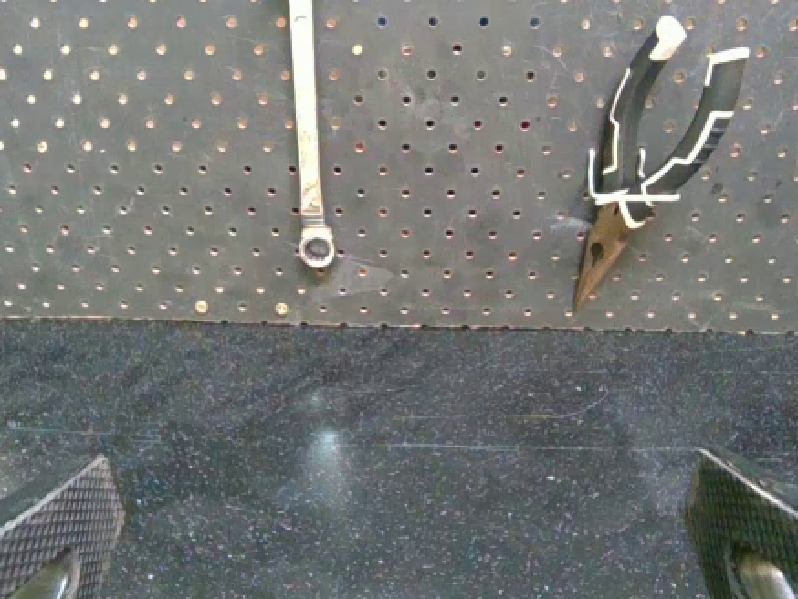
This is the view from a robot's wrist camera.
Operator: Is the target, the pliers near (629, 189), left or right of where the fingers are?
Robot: My answer: right.
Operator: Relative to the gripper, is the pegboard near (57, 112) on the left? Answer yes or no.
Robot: yes
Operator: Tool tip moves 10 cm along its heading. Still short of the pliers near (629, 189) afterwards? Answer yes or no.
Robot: yes
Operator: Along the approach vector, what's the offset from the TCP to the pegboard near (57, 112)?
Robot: Around 25 cm to go.
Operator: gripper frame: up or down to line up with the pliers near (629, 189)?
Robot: It's down.
